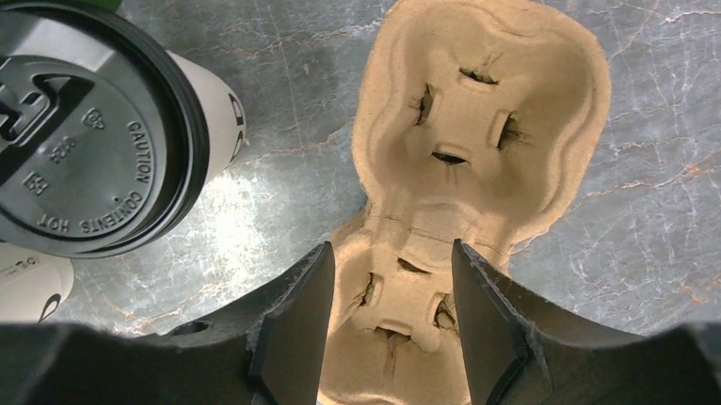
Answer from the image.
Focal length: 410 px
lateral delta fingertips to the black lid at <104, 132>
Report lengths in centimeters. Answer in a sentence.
Laterally, the black lid at <104, 132> lies away from the gripper tips by 9.5 cm left.
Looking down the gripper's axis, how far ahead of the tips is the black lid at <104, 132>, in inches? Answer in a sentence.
Measured along the approach axis, the fingertips are short of the black lid at <104, 132> by 0.8 in.
